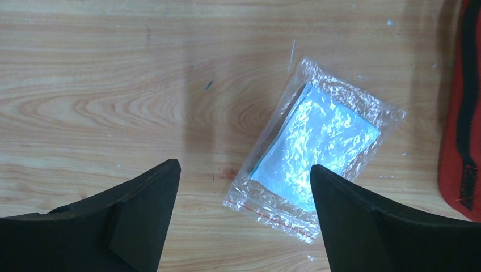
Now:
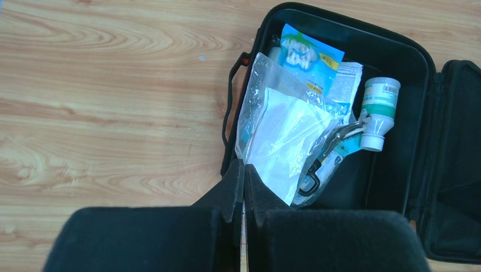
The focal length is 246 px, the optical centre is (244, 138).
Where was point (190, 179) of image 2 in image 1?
[160, 98]
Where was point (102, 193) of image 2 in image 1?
[16, 129]
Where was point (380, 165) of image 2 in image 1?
out of view
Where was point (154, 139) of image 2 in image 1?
[75, 23]
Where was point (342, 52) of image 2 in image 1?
out of view
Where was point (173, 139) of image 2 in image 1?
[113, 20]
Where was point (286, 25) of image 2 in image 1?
out of view
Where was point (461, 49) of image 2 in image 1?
out of view
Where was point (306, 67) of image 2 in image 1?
out of view
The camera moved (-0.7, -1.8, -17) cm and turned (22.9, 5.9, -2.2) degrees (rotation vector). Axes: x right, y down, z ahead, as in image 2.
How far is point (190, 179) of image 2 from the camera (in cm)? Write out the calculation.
Match in image 1: (160, 98)
Lens distortion: small
With the camera's turn undone = (160, 98) rotated by (-22.9, -5.9, 2.2) degrees = (129, 194)
Disparity in x = 129 - 190 = -61 px
Pixels from centre = 129 - 244 = -115 px
Depth = (focal length * move right - pixels from centre * move ahead) / disparity = (246 * (-0.7) - (-115) * (-17)) / (-61) = (-172.2 - 1955) / (-61) = -2127.2 / (-61) = 34.9 cm
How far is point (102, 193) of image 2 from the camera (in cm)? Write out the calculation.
Match in image 1: (16, 129)
Lens distortion: small
With the camera's turn undone = (16, 129) rotated by (-22.9, -5.9, 2.2) degrees = (-56, 225)
Disparity in x = -56 - 102 = -158 px
Pixels from centre = -56 - 244 = -300 px
Depth = (focal length * move right - pixels from centre * move ahead) / disparity = (246 * (-0.7) - (-300) * (-17)) / (-158) = (-172.2 - 5100) / (-158) = -5272.2 / (-158) = 33.4 cm
